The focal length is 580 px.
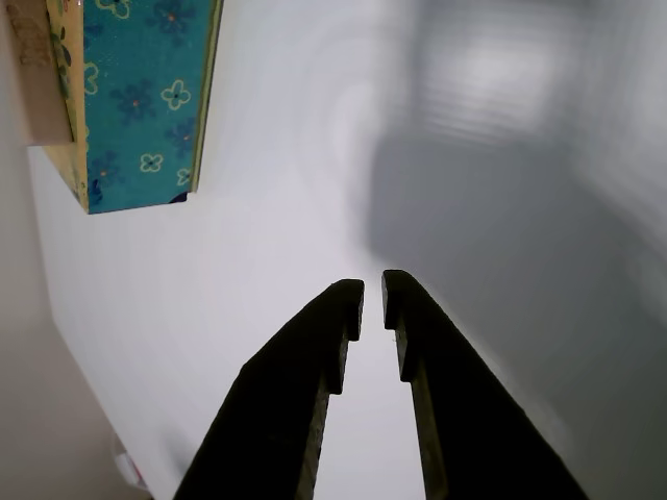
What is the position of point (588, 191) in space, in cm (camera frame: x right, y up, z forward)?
(4.9, 1.3, 12.4)

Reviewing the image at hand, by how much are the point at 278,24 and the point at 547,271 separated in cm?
12.0

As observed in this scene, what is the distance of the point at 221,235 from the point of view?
9.29 inches

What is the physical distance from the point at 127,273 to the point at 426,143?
246mm

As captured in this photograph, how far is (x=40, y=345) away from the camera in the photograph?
0.60m

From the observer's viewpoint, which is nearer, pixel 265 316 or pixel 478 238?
pixel 478 238

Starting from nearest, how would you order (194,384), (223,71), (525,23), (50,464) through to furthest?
(525,23) → (223,71) → (194,384) → (50,464)

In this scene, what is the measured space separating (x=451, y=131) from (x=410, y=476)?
0.12 m

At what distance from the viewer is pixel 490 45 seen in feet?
0.43

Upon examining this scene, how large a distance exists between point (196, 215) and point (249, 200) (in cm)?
4.5

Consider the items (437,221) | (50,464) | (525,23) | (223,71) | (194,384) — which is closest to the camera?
(525,23)

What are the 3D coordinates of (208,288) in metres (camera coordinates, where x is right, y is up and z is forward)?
(-0.076, -0.019, 0.252)

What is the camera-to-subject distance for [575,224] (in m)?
0.13

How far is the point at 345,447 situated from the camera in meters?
0.20

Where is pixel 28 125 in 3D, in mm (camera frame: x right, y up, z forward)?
(-127, 44, 167)

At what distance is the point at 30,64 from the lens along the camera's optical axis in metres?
0.16

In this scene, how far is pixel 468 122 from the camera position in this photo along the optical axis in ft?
0.47

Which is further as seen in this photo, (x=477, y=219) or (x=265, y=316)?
(x=265, y=316)

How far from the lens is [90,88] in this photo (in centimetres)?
16.2

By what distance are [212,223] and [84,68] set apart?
10.1 centimetres

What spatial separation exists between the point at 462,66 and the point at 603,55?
3.9 centimetres

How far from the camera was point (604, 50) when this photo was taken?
0.363 feet

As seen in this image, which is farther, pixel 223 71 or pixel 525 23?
pixel 223 71
